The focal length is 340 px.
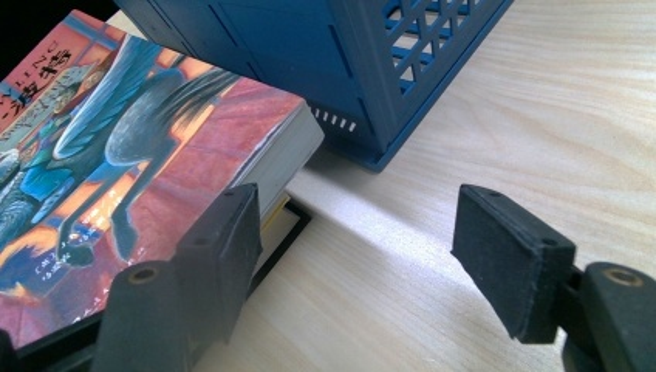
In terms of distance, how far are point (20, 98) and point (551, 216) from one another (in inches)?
12.05

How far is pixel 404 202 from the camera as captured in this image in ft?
0.53

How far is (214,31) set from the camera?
17.9 centimetres

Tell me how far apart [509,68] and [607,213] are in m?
0.09

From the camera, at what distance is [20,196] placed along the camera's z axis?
15.2 cm

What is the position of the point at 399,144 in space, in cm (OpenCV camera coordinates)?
(3.8, -2.1, 17.6)

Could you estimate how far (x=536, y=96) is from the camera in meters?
0.17

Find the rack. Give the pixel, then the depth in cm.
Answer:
(310, 47), 13.3 cm

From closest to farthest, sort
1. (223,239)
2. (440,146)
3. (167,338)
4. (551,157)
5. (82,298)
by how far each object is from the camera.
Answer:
(167,338) → (223,239) → (82,298) → (551,157) → (440,146)

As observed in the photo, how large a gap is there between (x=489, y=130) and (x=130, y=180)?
0.16 metres

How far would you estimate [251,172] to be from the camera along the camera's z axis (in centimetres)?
10.7

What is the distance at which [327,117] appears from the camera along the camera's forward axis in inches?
7.00

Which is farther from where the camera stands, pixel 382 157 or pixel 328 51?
pixel 382 157

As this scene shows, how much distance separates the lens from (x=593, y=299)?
2.28 inches

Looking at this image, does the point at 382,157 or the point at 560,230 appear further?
the point at 382,157

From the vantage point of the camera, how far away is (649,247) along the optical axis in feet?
0.39

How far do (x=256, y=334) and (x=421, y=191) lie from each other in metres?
0.10

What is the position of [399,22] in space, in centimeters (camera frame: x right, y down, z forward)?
(3.0, -6.7, 13.8)

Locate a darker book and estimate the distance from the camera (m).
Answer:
(280, 225), 0.178 m
